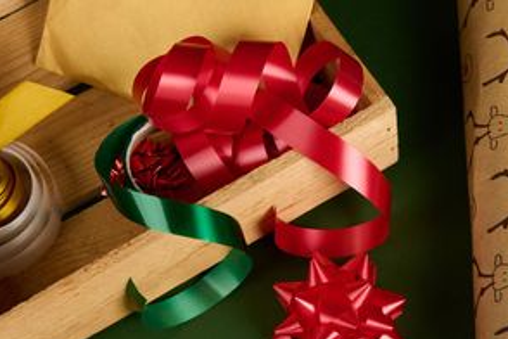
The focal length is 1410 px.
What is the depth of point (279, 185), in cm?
89.7
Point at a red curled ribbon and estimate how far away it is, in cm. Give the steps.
Position in the image: (265, 125)
Endpoints: (163, 56), (389, 208)
Size in the image = √((389 − 163)² + (208 − 56)²) = 272 px
True size ≈ 17.1 cm
Distance = focal length × true size / size in the image = 1410 × 17.1 / 272 = 88.6 cm
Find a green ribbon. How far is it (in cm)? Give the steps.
Position in the image: (175, 225)
Endpoints: (111, 132), (215, 303)
Size in the image = √((215 − 111)² + (303 − 132)²) = 200 px
True size ≈ 12.7 cm
Distance = focal length × true size / size in the image = 1410 × 12.7 / 200 = 89.5 cm
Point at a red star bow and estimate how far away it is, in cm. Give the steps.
Position in the image: (337, 319)
Endpoints: (273, 334), (403, 303)
Size in the image = √((403 − 273)² + (334 − 303)²) = 134 px
True size ≈ 8.4 cm
Distance = focal length × true size / size in the image = 1410 × 8.4 / 134 = 88.4 cm
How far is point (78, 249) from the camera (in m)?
0.916
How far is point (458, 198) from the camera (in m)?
0.962
